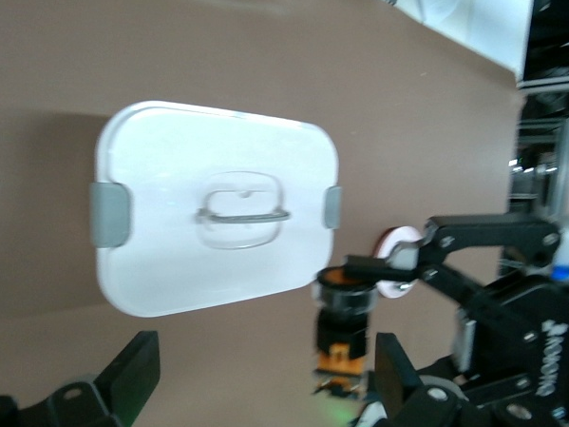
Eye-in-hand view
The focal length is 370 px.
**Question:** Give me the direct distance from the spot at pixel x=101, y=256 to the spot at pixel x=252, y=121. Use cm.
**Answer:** 22.9

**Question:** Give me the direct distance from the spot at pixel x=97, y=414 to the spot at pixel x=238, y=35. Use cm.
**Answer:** 60.7

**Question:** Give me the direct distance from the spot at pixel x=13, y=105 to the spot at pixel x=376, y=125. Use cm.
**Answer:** 66.4

